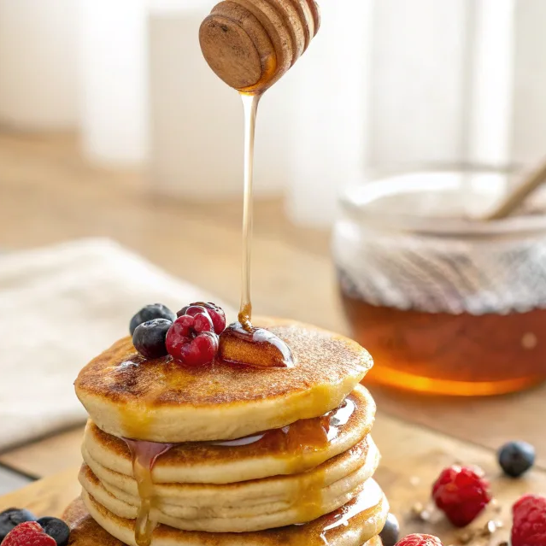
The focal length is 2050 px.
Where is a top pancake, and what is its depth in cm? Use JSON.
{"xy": [220, 389], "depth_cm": 60.1}
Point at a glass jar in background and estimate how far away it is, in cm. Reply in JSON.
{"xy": [467, 278], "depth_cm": 78.1}
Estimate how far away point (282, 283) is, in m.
0.97
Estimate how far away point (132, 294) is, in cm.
91.1
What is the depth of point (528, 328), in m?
0.79
